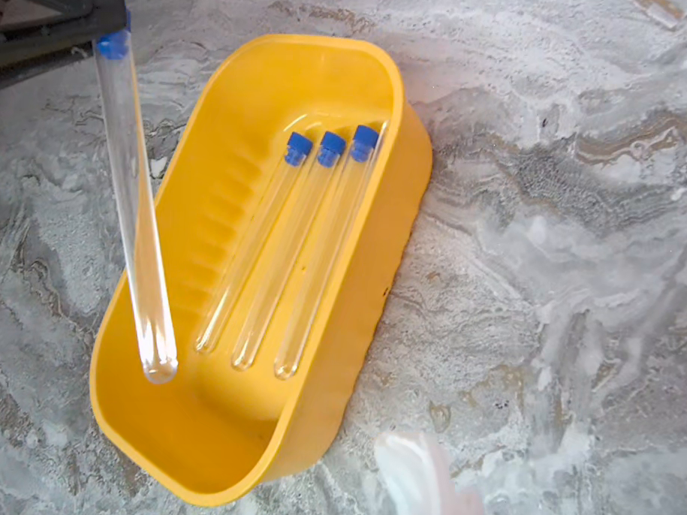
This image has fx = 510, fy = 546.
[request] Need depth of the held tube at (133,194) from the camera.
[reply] 0.250 m
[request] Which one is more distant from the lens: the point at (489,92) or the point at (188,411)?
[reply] the point at (188,411)
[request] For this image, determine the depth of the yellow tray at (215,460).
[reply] 0.306 m
